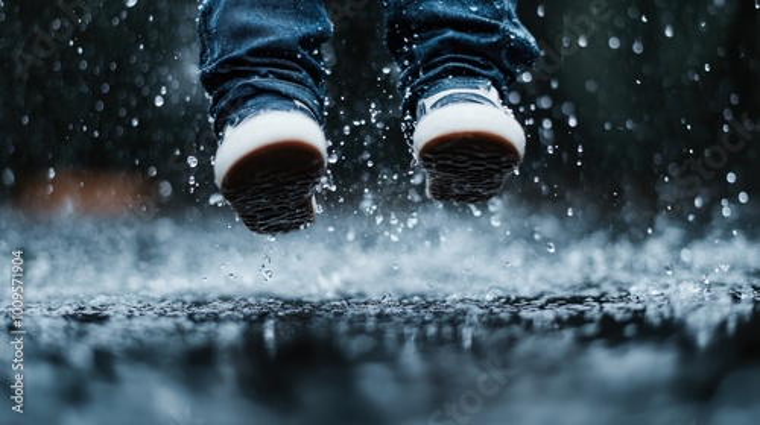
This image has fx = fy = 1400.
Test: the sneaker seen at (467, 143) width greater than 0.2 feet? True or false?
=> True
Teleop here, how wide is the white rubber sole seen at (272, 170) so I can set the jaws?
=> Maybe 0.3 feet.
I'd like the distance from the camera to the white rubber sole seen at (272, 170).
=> About 4.0 feet from the camera.
